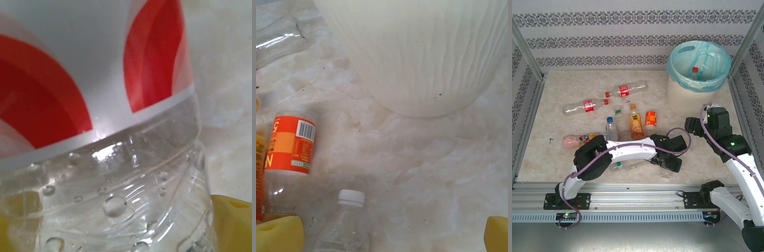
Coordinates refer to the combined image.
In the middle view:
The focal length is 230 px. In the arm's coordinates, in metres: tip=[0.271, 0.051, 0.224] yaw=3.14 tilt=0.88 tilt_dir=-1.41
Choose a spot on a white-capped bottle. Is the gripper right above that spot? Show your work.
White-capped bottle: pixel (340, 243)
Where the gripper would land: (425, 236)
Offset right in the picture ~ -0.104 m
Offset up in the picture ~ -0.008 m
Picture right, in the arm's axes = (cos(yaw), sin(yaw)) = (cos(3.14), sin(3.14)) = (-1.000, 0.002)
Picture up, in the arm's axes = (-sin(yaw), cos(yaw)) = (-0.002, -1.000)
Move = offset right * picture right + offset up * picture up = -0.104 * (-1.000, 0.002) + (-0.008) * (-0.002, -1.000) = (0.104, 0.008) m
Target = tip + move = (0.271, 0.051) + (0.104, 0.008) = (0.375, 0.059) m
Length of the move = sqrt(0.104**2 + 0.008**2) = 0.104 m
Lined up (within 0.02 m)? 0.104 >= 0.02, so no
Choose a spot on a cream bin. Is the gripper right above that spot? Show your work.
Cream bin: pixel (422, 52)
Where the gripper would land: (425, 236)
Offset right in the picture ~ 0.016 m
Offset up in the picture ~ 0.151 m
Picture right, in the arm's axes = (cos(yaw), sin(yaw)) = (cos(3.14), sin(3.14)) = (-1.000, 0.002)
Picture up, in the arm's axes = (-sin(yaw), cos(yaw)) = (-0.002, -1.000)
Move = offset right * picture right + offset up * picture up = 0.016 * (-1.000, 0.002) + 0.151 * (-0.002, -1.000) = (-0.016, -0.151) m
Target = tip + move = (0.271, 0.051) + (-0.016, -0.151) = (0.255, -0.100) m
Length of the move = sqrt((-0.016)**2 + (-0.151)**2) = 0.152 m
Lined up (within 0.02 m)? 0.152 >= 0.02, so no
